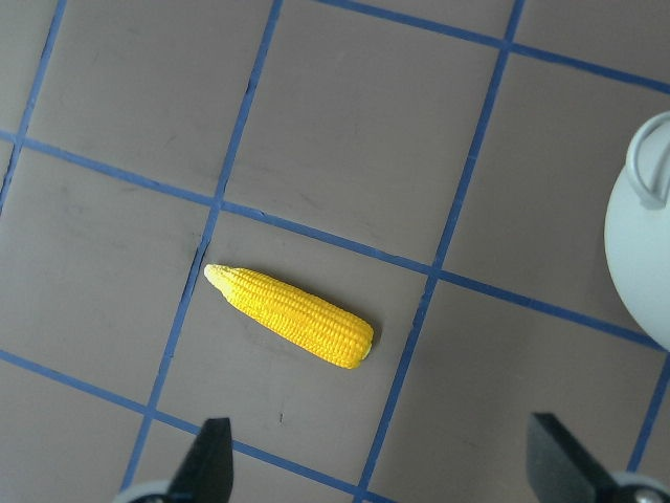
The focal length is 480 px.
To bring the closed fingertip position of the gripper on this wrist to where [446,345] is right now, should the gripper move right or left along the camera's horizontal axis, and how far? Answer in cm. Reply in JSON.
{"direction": "right", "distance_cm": 9.6}

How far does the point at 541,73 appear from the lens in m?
0.480

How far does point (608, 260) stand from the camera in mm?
444

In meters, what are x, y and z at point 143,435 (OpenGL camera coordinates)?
(-0.212, -0.200, -0.524)

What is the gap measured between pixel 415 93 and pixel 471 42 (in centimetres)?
7.5

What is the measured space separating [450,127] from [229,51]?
246 mm

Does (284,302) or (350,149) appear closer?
(284,302)

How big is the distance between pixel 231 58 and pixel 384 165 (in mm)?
199

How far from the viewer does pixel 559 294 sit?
47.7 cm

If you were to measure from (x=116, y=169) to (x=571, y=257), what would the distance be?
0.483m

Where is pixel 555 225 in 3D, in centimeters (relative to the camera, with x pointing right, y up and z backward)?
(21.3, 2.5, -47.8)

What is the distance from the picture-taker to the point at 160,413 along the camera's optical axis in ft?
1.711

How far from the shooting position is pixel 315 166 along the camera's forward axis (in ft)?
1.654

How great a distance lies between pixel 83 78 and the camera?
1.745 feet

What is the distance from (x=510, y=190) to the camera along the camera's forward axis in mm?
483

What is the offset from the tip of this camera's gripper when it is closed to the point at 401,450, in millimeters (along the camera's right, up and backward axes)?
(51, -145, -333)

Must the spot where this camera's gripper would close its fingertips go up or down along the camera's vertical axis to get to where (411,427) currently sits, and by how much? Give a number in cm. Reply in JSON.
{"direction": "down", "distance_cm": 12.1}

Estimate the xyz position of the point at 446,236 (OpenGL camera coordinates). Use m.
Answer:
(0.108, 0.015, -0.490)

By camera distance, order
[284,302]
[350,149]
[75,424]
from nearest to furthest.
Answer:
1. [284,302]
2. [350,149]
3. [75,424]

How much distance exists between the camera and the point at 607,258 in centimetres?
44.6

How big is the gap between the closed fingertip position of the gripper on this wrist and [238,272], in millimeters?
342

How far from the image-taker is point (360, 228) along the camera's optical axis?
0.499 meters

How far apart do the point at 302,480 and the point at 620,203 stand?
407mm

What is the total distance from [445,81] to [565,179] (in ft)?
0.507

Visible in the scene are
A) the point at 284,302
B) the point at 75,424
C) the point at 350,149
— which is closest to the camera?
the point at 284,302

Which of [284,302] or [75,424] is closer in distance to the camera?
[284,302]
